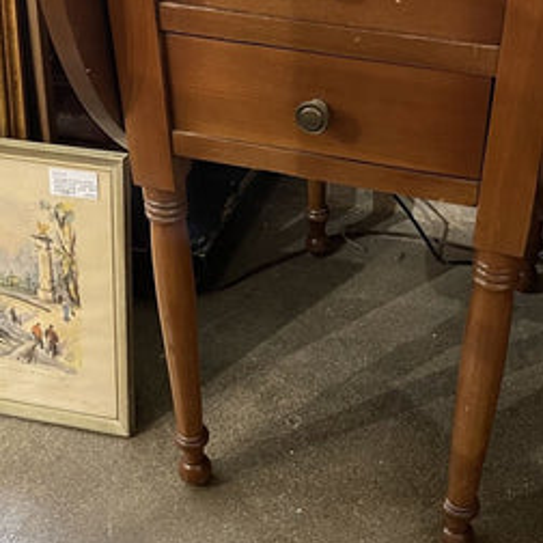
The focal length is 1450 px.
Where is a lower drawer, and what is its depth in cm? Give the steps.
Pixel: (335, 87)
Opposite edges: (171, 78), (485, 130)
Span in pixels = sqrt((485 - 171)^2 + (130 - 78)^2) = 318 px
True span ≈ 32.4 cm
Depth = focal length * true span / span in pixels = 1450 * 32.4 / 318 = 147.7 cm
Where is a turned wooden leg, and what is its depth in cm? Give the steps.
Pixel: (179, 328)
Opposite edges: (162, 190), (197, 483)
Span in pixels = sqrt((197 - 162)^2 + (483 - 190)^2) = 295 px
True span ≈ 34.9 cm
Depth = focal length * true span / span in pixels = 1450 * 34.9 / 295 = 171.5 cm
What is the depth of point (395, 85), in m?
1.44
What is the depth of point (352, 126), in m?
1.48
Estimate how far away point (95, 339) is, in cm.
191.3
